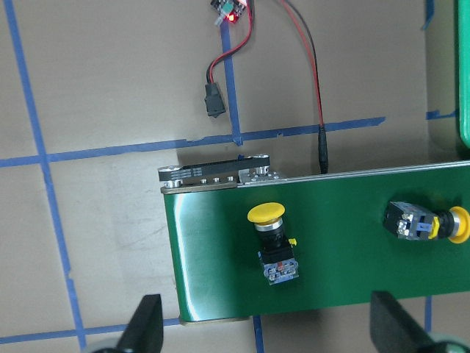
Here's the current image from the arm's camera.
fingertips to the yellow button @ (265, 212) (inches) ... 8
